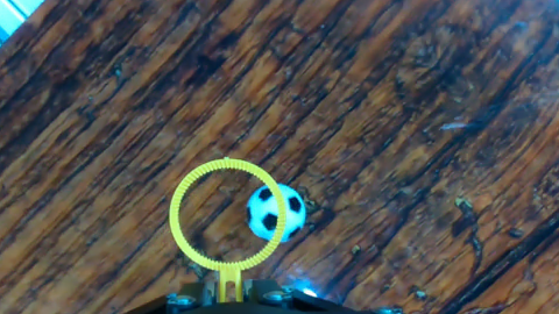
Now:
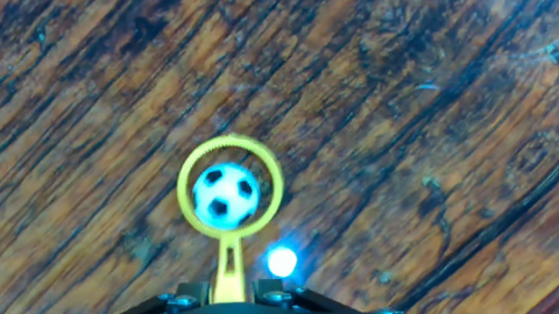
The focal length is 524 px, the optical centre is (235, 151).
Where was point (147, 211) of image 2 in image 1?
[204, 226]
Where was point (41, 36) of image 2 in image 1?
[117, 72]
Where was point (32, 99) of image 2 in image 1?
[107, 125]
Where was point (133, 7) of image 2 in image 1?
[196, 47]
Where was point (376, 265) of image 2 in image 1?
[414, 281]
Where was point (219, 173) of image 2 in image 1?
[269, 193]
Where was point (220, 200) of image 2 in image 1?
[274, 214]
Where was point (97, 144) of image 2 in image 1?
[162, 166]
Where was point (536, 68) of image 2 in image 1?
[557, 99]
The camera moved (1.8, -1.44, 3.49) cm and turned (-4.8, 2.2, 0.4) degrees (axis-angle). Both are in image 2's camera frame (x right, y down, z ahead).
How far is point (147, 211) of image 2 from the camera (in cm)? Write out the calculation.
In image 1: (204, 226)
Lens distortion: small
With the camera's turn undone = (204, 226) rotated by (4.8, -2.2, -0.4) degrees = (184, 182)
Shift in x = 184 − 147 = 37 px
Pixels from centre = 184 − 235 = -51 px
Depth = (focal length × move right − pixels from centre × move ahead) / shift = (524 × 1.8 − (-51) × 3.49) / 37 = (943.2 − (-177.99)) / 37 = 1121.19 / 37 = 30.3 cm
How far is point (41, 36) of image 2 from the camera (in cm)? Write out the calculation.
In image 1: (117, 72)
Lens distortion: small
With the camera's turn undone = (117, 72) rotated by (4.8, -2.2, -0.4) degrees = (93, 26)
Shift in x = 93 − 41 = 52 px
Pixels from centre = 93 − 235 = -142 px
Depth = (focal length × move right − pixels from centre × move ahead) / shift = (524 × 1.8 − (-142) × 3.49) / 52 = (943.2 − (-495.58)) / 52 = 1438.78 / 52 = 27.7 cm
